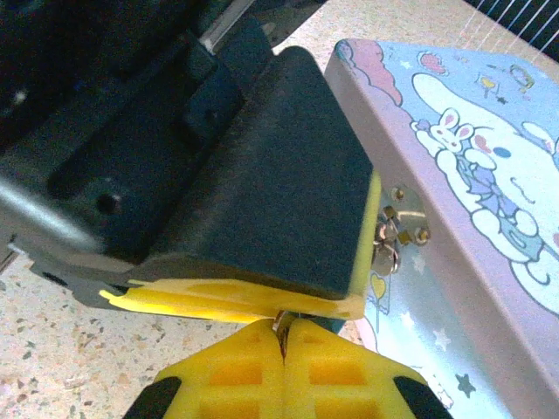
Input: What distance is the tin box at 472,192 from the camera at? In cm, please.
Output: 10.6 centimetres
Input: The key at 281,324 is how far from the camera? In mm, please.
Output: 86 millimetres
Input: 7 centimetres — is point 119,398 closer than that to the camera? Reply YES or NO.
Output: NO
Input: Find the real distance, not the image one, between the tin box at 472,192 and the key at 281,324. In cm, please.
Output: 7.2 centimetres
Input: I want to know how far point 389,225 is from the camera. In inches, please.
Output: 4.5 inches
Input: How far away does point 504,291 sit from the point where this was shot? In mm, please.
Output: 86 millimetres
